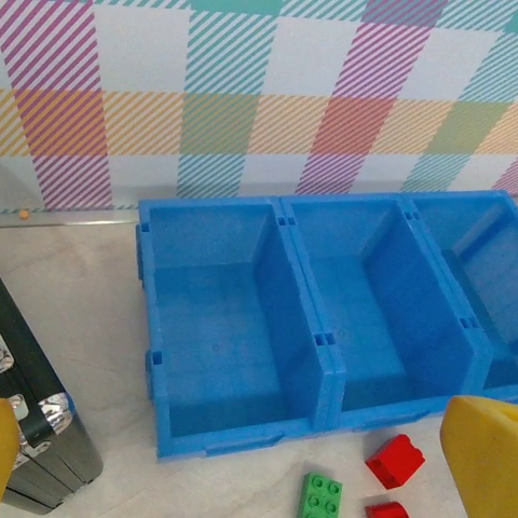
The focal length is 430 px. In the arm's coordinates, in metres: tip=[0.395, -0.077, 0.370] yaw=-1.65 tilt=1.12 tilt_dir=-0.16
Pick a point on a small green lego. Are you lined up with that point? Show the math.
Small green lego: pixel (321, 499)
Where the gripper would land if lowered vertically: below the picture
Gap right in the picture ≈ 0.142 m
Gap up in the picture ≈ 0.034 m
Picture right, in the arm's axes = (cos(yaw), sin(yaw)) = (cos(-1.65), sin(-1.65)) = (-0.079, -0.997)
Picture up, in the arm's axes = (-sin(yaw), cos(yaw)) = (0.997, -0.079)
Move = gap right × picture right + gap up × picture up = 0.142 × (-0.079, -0.997) + 0.034 × (0.997, -0.079) = (0.023, -0.144) m
Goal = tip + move = (0.395, -0.077) + (0.023, -0.144) = (0.418, -0.221) m
Length of the move = √(0.023² + (-0.144)²) = 0.146 m
Lined up (within 0.02 m)? 0.146 ≥ 0.02, so no
